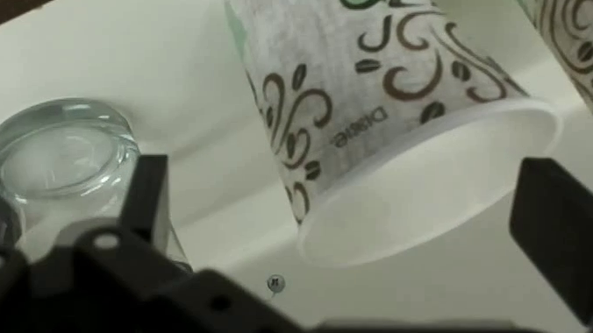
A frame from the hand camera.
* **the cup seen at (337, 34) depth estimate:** 19.7 cm
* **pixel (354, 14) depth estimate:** 20.0 cm
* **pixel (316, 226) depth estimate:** 19.5 cm
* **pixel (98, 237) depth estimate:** 11.3 cm
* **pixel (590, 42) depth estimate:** 21.5 cm
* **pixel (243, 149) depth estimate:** 36.0 cm
